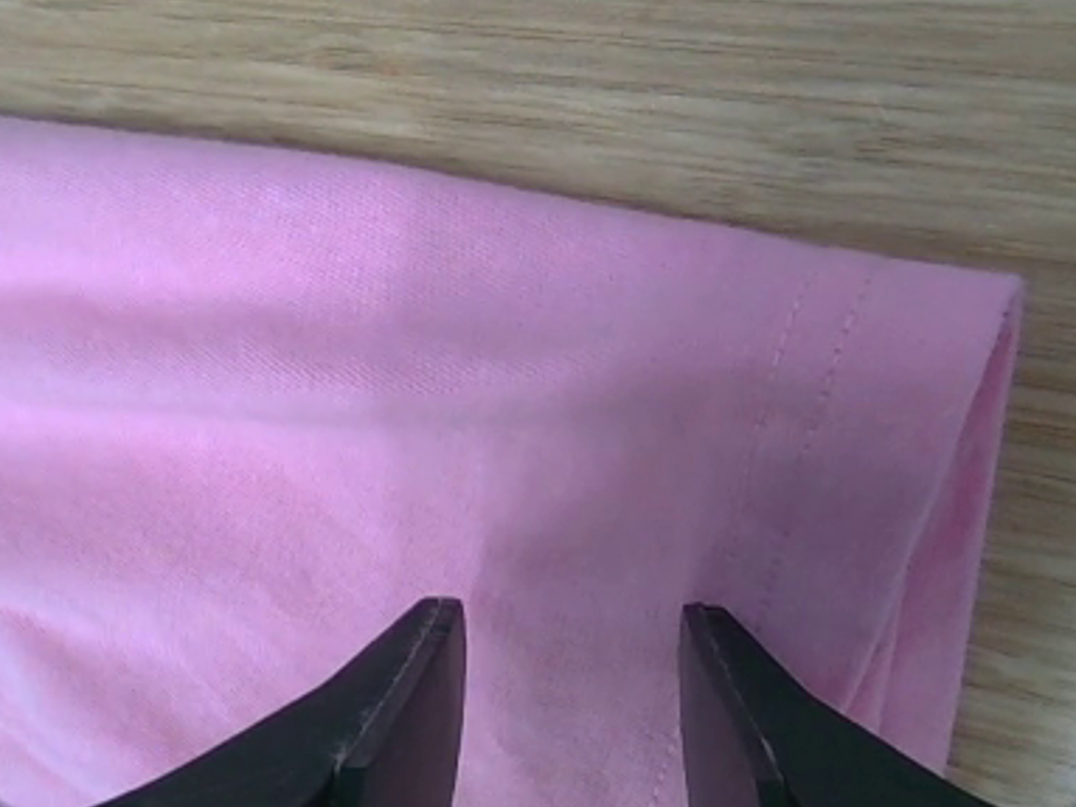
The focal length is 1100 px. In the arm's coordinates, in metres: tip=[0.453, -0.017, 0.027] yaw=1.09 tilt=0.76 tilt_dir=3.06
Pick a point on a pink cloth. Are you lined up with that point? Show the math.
Pink cloth: at (85, 428)
Where the gripper would land, going straight down: (586, 612)
Error right in the picture: about -0.087 m
Error up in the picture: about 0.022 m
Picture right, in the arm's axes = (cos(yaw), sin(yaw)) = (cos(1.09), sin(1.09)) = (0.462, 0.887)
Picture up, in the arm's axes = (-sin(yaw), cos(yaw)) = (-0.887, 0.462)
Move = error right * picture right + error up * picture up = -0.087 * (0.462, 0.887) + 0.022 * (-0.887, 0.462) = (-0.060, -0.067) m
Goal = tip + move = (0.453, -0.017) + (-0.060, -0.067) = (0.393, -0.084) m
Length of the move = sqrt((-0.060)^2 + (-0.067)^2) = 0.090 m
Lined up (within 0.02 m)? 0.090 >= 0.02, so no
